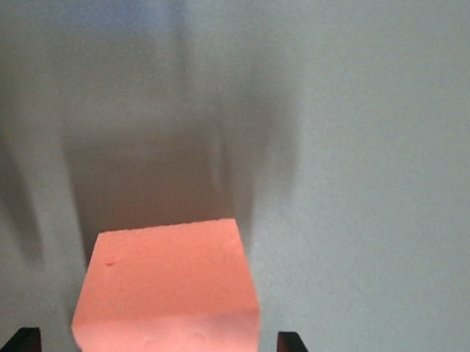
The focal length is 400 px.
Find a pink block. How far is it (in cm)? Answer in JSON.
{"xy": [166, 322], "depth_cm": 11.9}
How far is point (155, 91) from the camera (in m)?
0.151
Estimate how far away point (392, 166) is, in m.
0.167
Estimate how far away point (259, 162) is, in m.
0.164
